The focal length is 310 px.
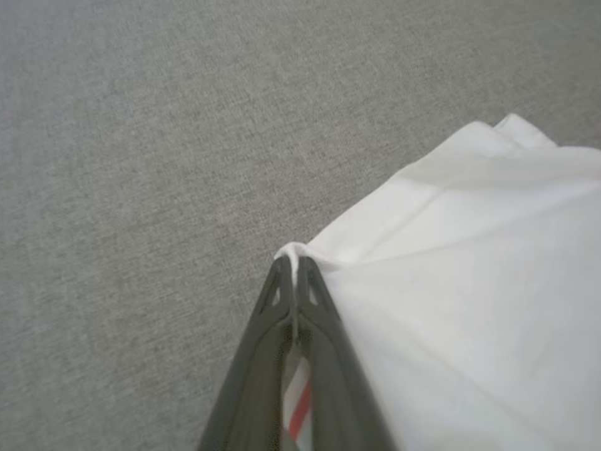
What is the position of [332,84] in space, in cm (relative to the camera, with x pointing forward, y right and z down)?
(12.8, 1.3, -5.8)

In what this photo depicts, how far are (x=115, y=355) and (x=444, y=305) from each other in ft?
0.33

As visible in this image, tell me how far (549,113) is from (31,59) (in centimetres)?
22.9

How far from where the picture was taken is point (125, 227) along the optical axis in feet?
0.34

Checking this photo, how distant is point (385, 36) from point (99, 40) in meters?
0.13

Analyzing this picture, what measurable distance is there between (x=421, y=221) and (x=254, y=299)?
6.1cm

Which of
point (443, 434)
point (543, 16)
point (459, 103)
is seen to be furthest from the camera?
point (543, 16)

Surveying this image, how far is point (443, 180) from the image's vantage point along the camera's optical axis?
0.359 ft

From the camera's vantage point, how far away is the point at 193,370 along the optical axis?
0.293ft

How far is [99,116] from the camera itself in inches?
4.72

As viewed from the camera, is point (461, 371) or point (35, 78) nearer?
point (461, 371)

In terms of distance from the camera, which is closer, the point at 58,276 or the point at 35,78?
the point at 58,276

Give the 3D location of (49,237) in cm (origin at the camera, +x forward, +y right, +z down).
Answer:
(10.1, -8.7, 0.4)

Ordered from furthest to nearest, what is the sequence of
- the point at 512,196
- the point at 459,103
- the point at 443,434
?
the point at 459,103, the point at 512,196, the point at 443,434

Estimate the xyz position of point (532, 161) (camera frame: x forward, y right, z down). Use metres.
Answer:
(0.110, 0.083, -0.023)

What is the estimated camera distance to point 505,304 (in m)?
0.09

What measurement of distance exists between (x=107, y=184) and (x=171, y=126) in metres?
0.03

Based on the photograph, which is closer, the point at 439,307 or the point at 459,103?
the point at 439,307

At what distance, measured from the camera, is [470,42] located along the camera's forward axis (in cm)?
14.0

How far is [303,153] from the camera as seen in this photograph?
0.380ft

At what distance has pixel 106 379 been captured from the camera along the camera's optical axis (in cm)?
8.7

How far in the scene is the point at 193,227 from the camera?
10.4cm
